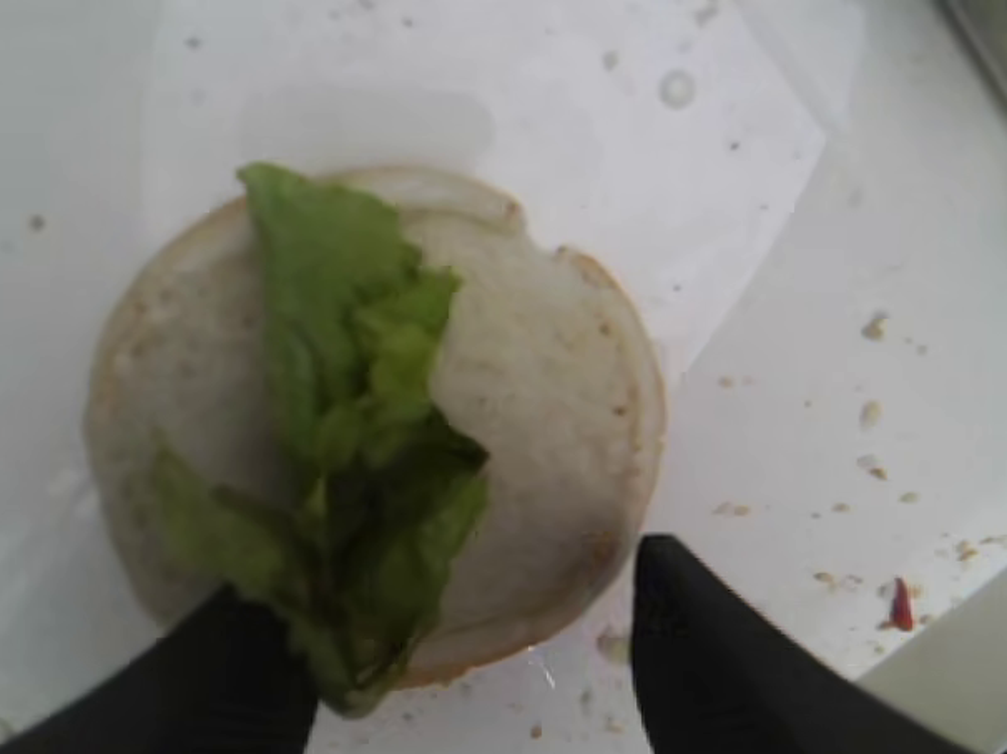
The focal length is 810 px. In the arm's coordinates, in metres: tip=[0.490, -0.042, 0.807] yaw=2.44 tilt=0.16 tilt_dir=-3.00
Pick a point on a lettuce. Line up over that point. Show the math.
Lettuce: pixel (351, 457)
Going straight down, the gripper lands at: (466, 542)
Offset right in the image ~ -0.018 m
Offset up in the image ~ 0.023 m
Image right, in the arm's axes = (cos(yaw), sin(yaw)) = (cos(2.44), sin(2.44)) = (-0.764, 0.645)
Image up, in the arm's axes = (-sin(yaw), cos(yaw)) = (-0.645, -0.764)
Move = offset right * image right + offset up * image up = -0.018 * (-0.764, 0.645) + 0.023 * (-0.645, -0.764) = (-0.001, -0.029) m
Target = tip + move = (0.490, -0.042) + (-0.001, -0.029) = (0.489, -0.071) m
Distance to move = sqrt((-0.001)**2 + (-0.029)**2) = 0.029 m
Lined up before moving (within 0.02 m)? 0.029 >= 0.02, so no
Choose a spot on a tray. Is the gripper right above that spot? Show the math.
Tray: pixel (740, 216)
Going straight down, the gripper lands at: (466, 542)
Offset right in the image ~ 0.047 m
Offset up in the image ~ 0.053 m
Image right, in the arm's axes = (cos(yaw), sin(yaw)) = (cos(2.44), sin(2.44)) = (-0.764, 0.645)
Image up, in the arm's axes = (-sin(yaw), cos(yaw)) = (-0.645, -0.764)
Move = offset right * image right + offset up * image up = 0.047 * (-0.764, 0.645) + 0.053 * (-0.645, -0.764) = (-0.070, -0.010) m
Target = tip + move = (0.490, -0.042) + (-0.070, -0.010) = (0.420, -0.052) m
Distance to move = sqrt((-0.070)**2 + (-0.010)**2) = 0.071 m
Lined up (within 0.02 m)? 0.071 >= 0.02, so no
